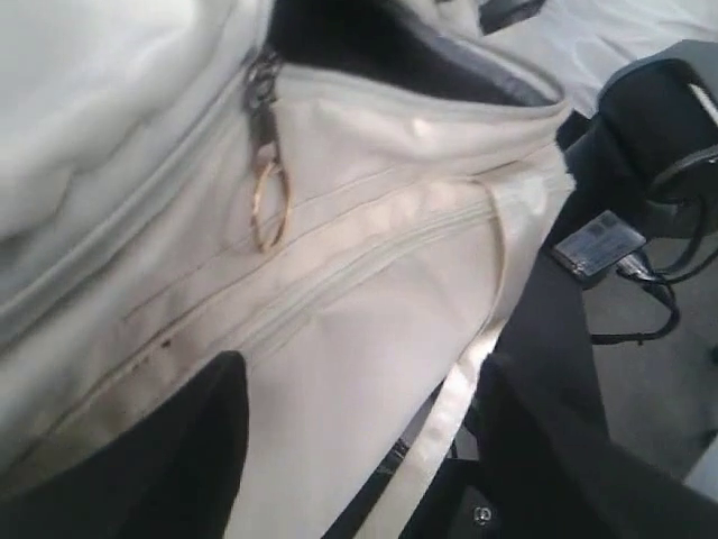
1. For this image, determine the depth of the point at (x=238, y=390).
10.8 centimetres
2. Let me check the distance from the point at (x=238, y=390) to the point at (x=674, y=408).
183.5 centimetres
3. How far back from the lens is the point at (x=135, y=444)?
8.1 centimetres
